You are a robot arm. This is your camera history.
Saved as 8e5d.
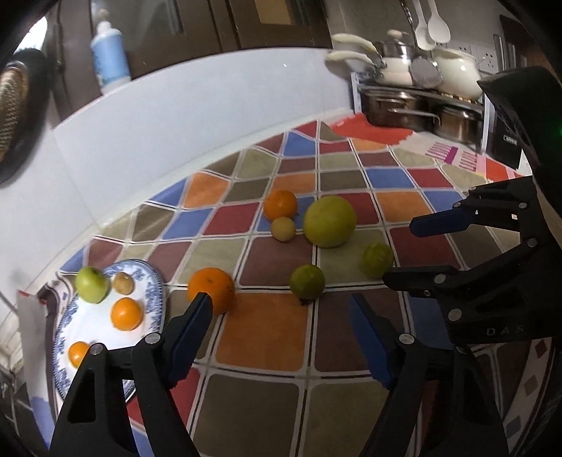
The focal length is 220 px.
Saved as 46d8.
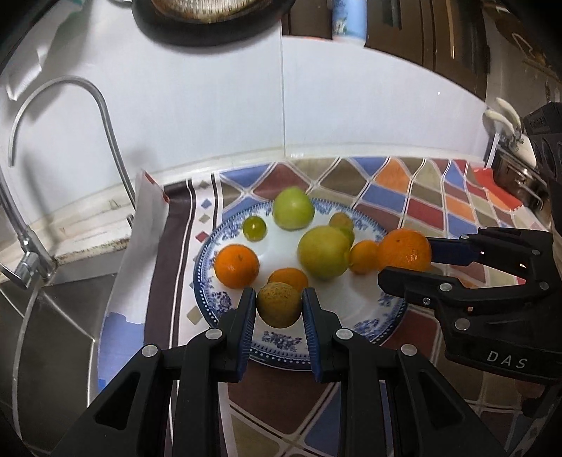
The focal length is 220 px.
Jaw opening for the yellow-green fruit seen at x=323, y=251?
Around 0.047m
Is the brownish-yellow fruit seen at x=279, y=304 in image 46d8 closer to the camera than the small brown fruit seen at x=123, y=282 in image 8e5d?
Yes
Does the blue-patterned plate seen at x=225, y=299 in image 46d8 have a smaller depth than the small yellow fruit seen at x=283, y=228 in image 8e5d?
Yes
